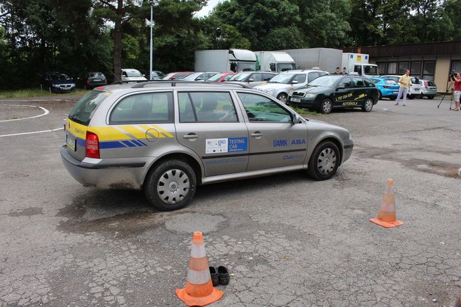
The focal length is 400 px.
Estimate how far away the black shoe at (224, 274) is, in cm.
352.1
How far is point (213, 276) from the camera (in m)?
3.509
